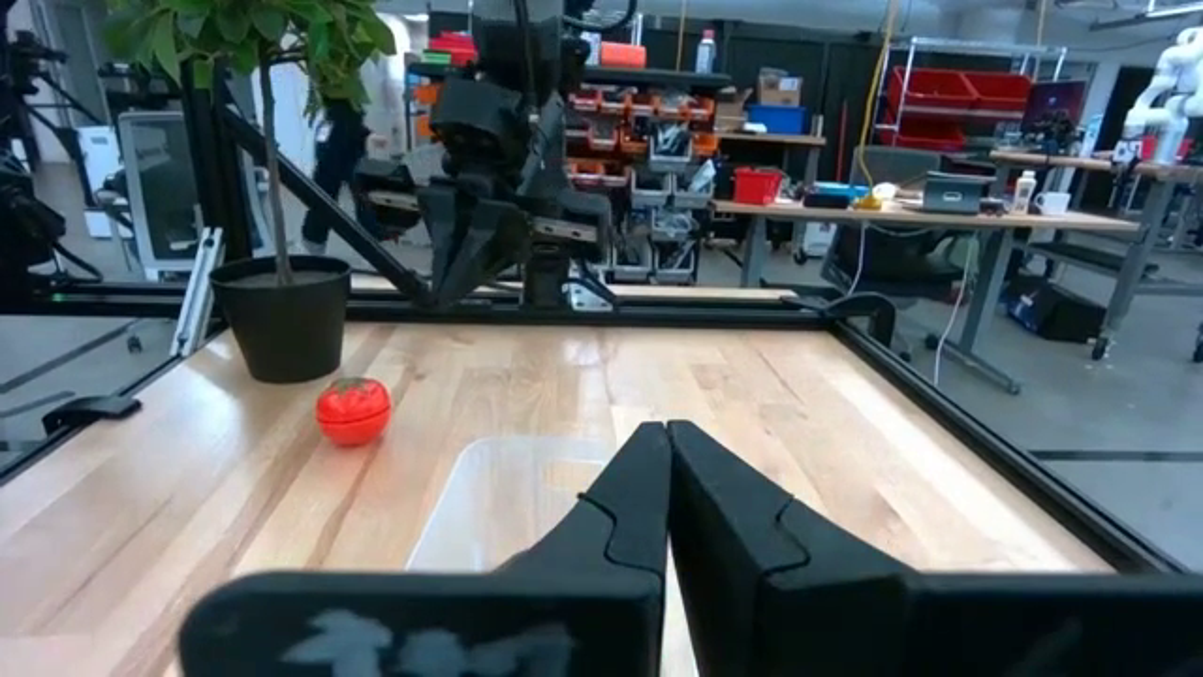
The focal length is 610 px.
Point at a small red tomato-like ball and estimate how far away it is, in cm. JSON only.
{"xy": [352, 414], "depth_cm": 45.2}
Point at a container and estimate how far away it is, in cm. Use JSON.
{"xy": [782, 119], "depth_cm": 368.2}
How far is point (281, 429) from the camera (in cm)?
48.4
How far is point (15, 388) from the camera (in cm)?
219.0
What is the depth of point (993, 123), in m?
3.778
